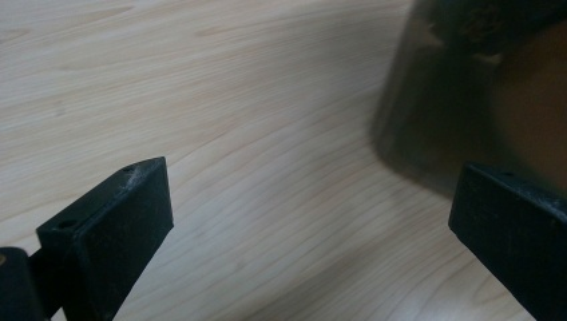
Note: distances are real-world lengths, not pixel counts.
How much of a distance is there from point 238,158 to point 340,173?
0.184 feet

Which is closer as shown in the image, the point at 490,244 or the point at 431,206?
the point at 490,244

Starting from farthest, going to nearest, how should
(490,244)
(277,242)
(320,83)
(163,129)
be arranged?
(320,83)
(163,129)
(277,242)
(490,244)

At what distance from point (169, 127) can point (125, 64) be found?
6.5cm

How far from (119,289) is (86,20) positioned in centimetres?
23.1

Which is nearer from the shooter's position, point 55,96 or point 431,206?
point 431,206

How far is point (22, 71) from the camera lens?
18.8 centimetres

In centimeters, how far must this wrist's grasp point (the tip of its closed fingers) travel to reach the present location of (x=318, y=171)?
4.5

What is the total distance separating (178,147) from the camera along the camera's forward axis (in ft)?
0.532

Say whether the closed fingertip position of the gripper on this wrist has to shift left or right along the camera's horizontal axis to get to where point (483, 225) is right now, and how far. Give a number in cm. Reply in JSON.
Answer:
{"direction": "right", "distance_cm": 3.8}

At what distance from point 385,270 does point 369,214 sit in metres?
0.027

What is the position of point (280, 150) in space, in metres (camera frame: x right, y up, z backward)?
(-0.002, 0.006, -0.164)

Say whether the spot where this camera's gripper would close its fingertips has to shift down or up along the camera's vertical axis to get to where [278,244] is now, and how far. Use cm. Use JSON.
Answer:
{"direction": "down", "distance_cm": 3.2}

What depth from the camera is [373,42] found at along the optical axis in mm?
217

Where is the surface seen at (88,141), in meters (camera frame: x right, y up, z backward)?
(-0.110, 0.011, -0.162)

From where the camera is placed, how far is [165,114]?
0.571 feet

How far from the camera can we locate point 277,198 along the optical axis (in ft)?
0.489

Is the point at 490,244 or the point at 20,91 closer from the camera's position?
the point at 490,244

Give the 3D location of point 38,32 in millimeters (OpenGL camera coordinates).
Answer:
(-177, 92, -208)

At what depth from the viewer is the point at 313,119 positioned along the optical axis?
0.578ft

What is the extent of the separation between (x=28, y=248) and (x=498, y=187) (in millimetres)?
180

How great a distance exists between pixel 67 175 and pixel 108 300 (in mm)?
119

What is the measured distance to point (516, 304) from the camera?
0.419ft

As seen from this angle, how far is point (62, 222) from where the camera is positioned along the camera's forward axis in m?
0.057

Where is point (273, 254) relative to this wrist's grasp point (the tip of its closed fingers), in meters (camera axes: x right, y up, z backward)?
(-0.014, -0.036, -0.021)

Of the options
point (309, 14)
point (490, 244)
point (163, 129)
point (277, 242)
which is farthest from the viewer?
point (309, 14)

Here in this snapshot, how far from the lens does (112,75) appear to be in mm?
189
